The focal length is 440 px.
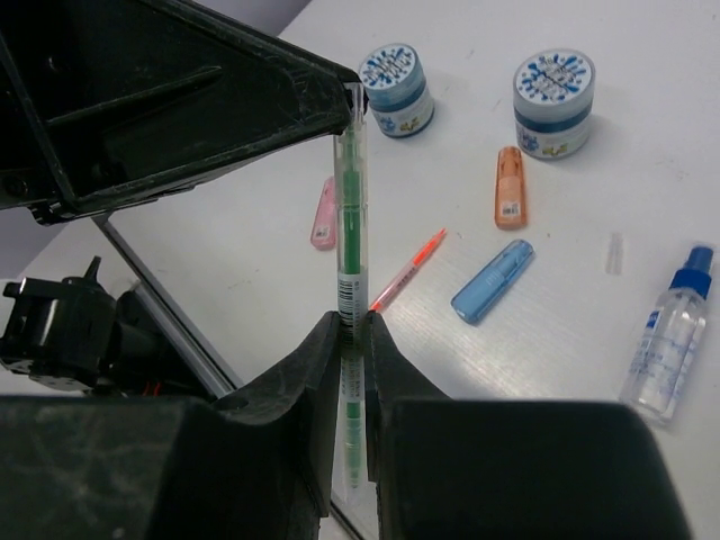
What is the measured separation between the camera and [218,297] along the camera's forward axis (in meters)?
0.48

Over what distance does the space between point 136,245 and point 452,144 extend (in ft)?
1.35

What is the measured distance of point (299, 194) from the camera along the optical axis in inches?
19.64

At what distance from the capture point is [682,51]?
406mm

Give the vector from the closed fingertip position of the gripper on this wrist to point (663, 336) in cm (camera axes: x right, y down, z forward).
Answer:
(20.3, 2.8, 14.4)

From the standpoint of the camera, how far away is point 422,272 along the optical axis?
1.329ft

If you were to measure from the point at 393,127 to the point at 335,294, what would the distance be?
186 mm

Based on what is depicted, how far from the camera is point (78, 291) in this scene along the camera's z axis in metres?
0.36

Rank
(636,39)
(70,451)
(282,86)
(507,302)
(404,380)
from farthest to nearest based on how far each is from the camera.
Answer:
(636,39)
(507,302)
(282,86)
(404,380)
(70,451)

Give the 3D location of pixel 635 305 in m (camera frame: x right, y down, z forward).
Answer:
(0.201, 0.029, 0.331)

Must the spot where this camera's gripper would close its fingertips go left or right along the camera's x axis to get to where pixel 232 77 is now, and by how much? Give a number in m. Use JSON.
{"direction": "left", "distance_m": 0.030}

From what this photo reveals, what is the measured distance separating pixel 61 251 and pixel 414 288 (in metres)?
0.51

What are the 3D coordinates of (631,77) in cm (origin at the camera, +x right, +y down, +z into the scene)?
(24.8, -18.0, 41.3)

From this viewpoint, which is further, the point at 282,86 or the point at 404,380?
the point at 282,86

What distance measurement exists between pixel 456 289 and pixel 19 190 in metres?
0.32

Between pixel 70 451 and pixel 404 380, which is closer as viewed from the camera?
pixel 70 451

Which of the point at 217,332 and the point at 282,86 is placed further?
the point at 217,332

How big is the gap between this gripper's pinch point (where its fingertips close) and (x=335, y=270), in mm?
292

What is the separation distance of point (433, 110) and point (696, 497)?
39.7 cm

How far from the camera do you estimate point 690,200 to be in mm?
349

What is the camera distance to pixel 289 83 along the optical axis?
0.375 ft

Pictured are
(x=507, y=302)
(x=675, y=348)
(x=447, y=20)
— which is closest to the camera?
(x=675, y=348)

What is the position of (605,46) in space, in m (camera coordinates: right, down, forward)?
(0.237, -0.221, 0.438)

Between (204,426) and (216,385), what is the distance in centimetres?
42.8

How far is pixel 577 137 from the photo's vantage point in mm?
384

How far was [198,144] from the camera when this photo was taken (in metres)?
0.12

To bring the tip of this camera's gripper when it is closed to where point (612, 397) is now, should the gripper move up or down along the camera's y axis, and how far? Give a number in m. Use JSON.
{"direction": "down", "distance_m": 0.074}
